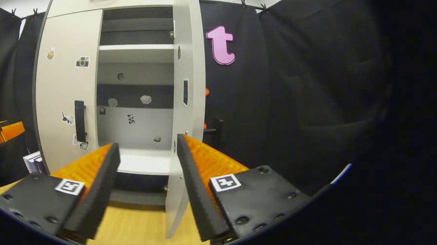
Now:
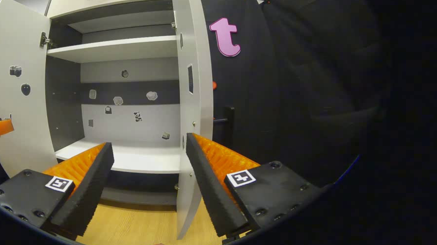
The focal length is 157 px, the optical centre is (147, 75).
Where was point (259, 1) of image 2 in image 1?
[258, 10]
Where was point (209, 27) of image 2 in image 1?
[206, 36]
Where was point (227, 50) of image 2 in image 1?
[221, 58]
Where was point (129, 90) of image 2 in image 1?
[124, 93]
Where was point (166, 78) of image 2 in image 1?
[160, 83]
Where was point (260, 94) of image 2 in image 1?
[252, 102]
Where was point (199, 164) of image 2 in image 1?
[186, 167]
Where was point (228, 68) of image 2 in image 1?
[221, 76]
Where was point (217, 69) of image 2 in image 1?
[211, 77]
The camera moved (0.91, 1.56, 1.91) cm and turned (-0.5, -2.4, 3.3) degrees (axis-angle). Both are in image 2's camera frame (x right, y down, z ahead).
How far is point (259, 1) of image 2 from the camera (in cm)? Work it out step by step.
In image 1: (258, 10)
Lens distortion: too large to triangulate
Depth by eye ≈ 89.7 cm
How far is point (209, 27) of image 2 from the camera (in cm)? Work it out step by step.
In image 1: (206, 36)
Lens distortion: too large to triangulate
Depth by eye ≈ 88.5 cm
